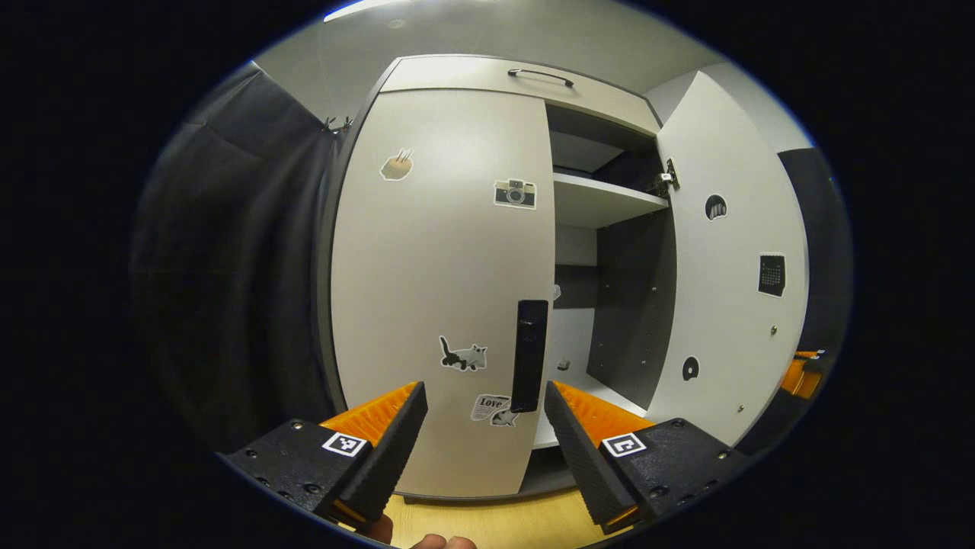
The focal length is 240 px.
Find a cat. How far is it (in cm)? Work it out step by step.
Location: (463, 356)
Edge pixels: (442, 351), (486, 362)
Apparent size = sqrt((486 - 442)^2 + (362 - 351)^2) = 45 px
True size ≈ 5.1 cm
Distance from the camera = focal length * true size / apparent size = 240 * 5.1 / 45 = 27.2 cm
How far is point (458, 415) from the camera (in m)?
0.257
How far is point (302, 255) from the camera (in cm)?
75.7
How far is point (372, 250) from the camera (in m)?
0.241
